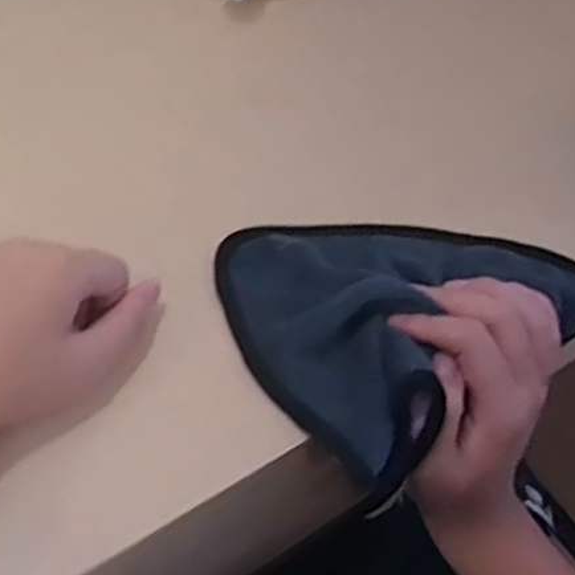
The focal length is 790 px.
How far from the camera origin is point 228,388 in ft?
1.392

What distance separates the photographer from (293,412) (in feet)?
1.361

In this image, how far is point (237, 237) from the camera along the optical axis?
48.0 centimetres

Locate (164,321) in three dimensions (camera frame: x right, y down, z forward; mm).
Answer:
(-68, 17, 436)

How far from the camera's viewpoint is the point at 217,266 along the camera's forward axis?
0.457 meters

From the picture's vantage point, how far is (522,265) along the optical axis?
1.587ft

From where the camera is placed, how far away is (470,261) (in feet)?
1.579

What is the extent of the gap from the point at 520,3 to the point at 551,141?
16.4 cm

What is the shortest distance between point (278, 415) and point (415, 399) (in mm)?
68

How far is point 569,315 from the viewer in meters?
0.479

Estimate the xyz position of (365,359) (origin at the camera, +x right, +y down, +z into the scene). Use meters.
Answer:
(0.038, 0.034, 0.422)

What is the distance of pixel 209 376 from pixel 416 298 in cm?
11.9

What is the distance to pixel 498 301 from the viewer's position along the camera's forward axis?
0.446m

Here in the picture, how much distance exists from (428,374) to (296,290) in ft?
0.276

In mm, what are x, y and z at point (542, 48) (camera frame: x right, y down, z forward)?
(245, -233, 761)

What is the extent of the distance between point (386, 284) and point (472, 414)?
77 mm

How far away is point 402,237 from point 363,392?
0.376ft

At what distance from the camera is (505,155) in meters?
0.859
